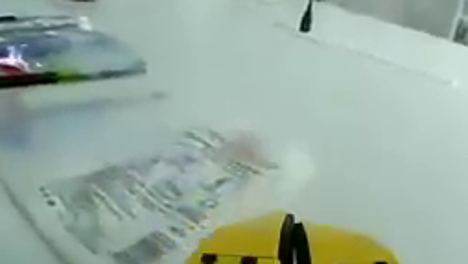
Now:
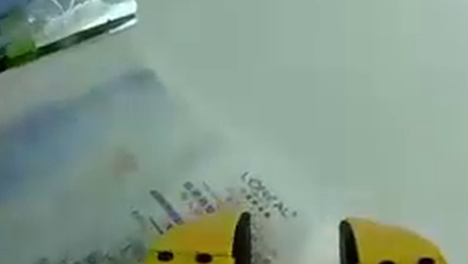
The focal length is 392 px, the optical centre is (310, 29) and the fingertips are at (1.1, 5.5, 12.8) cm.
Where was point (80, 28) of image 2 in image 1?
[107, 68]
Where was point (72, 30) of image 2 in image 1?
[102, 68]
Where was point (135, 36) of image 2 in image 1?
[146, 82]
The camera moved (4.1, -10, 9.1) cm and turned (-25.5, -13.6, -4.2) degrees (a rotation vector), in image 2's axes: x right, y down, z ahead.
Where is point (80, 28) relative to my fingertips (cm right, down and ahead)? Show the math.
Same point in image 1: (107, 68)
Lens distortion: noticeable, but triangulation still works here
Corrected for the turn = (107, 68) rotated by (25.5, 13.6, 4.2) degrees = (211, -120)
Parallax in y = -120 - 28 = -148 px
Pixels from centre = -120 - 29 = -149 px
Depth = (focal length × move down - pixels from centre × move ahead) / parallax = (392 × (-10) - (-149) × 9.1) / (-148) = (-3920 - (-1355.9)) / (-148) = -2564.1 / (-148) = 17.3 cm
Right of the camera ≈ -11.6 cm
Down from the camera ≈ -0.1 cm
From the fingertips = (right, down, depth) - fingertips = (-11.6, -0.1, 17.3) - (1.1, 5.5, 12.8) = (-12.7, -5.6, 4.5) cm
Would the fingertips close on that exact spot? no
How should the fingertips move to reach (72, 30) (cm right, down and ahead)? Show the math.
Same point in image 1: (102, 68)
Lens distortion: noticeable, but triangulation still works here
Corrected for the turn = (102, 68) rotated by (25.5, 13.6, 4.2) degrees = (206, -120)
Parallax in y = -120 - 30 = -150 px
Pixels from centre = -120 - 29 = -149 px
Depth = (focal length × move down - pixels from centre × move ahead) / parallax = (392 × (-10) - (-149) × 9.1) / (-150) = (-3920 - (-1355.9)) / (-150) = -2564.1 / (-150) = 17.1 cm
Right of the camera ≈ -12.0 cm
Down from the camera ≈ 0.0 cm
From the fingertips = (right, down, depth) - fingertips = (-12.0, 0.0, 17.1) - (1.1, 5.5, 12.8) = (-13.1, -5.5, 4.3) cm
Would the fingertips close on that exact spot? no
